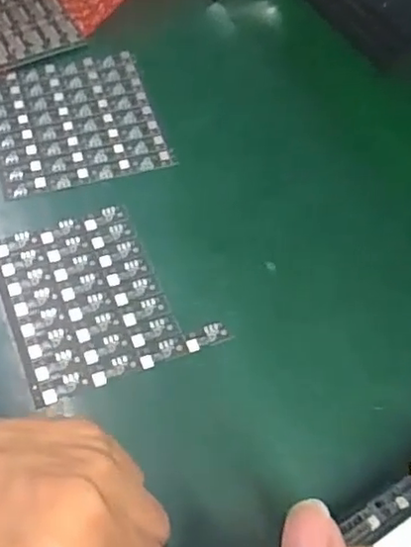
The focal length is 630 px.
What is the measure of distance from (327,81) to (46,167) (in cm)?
19.4

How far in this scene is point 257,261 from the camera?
0.351m

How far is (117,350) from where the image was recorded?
0.311 m

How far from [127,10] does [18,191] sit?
0.514 feet

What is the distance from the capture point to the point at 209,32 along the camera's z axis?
419 mm

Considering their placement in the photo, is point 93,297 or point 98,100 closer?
point 93,297

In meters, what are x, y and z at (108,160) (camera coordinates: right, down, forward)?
(-0.058, -0.067, 0.361)

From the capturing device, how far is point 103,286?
325 millimetres

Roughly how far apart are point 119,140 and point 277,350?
0.153 m

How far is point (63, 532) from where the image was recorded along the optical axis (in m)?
0.198

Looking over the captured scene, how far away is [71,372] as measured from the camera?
0.301 metres

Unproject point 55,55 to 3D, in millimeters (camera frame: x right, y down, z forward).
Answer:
(-97, -140, 389)

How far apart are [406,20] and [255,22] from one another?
100mm

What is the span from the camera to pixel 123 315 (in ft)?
1.048

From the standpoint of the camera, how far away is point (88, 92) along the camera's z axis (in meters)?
0.383

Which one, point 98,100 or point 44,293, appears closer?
point 44,293

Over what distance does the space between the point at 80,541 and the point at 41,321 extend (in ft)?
0.439

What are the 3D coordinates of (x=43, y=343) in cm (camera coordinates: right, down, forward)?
(-8.1, 3.5, 30.5)

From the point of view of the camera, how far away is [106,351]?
0.309 m

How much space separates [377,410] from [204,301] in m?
0.100
